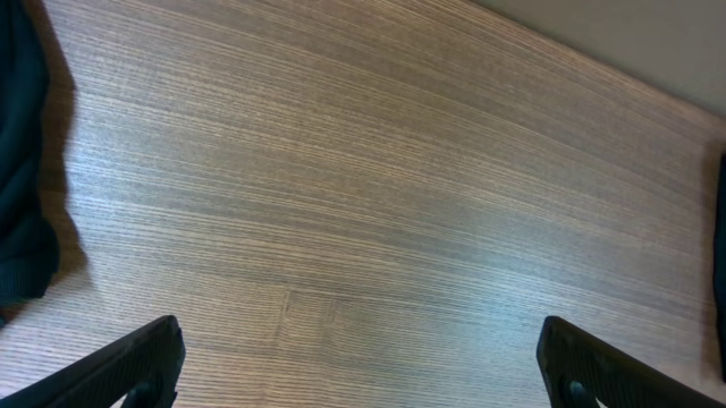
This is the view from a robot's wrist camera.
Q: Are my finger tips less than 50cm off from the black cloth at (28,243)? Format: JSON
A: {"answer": true}
